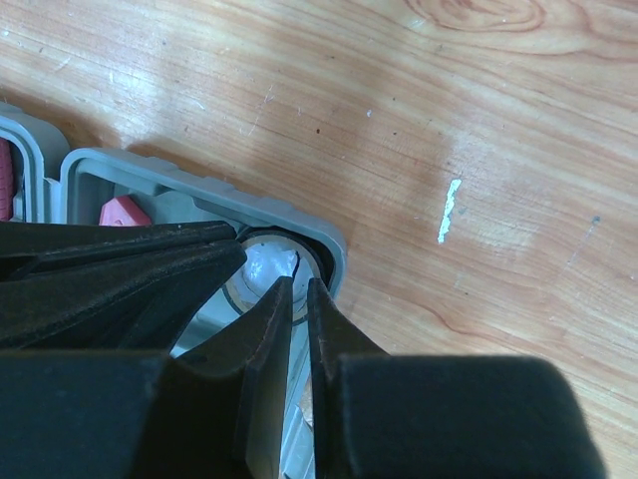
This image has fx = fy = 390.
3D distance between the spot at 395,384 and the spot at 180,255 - 0.106 m.
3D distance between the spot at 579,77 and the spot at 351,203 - 0.087 m.
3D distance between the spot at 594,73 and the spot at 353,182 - 0.087 m.
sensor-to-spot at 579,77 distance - 0.125 m.
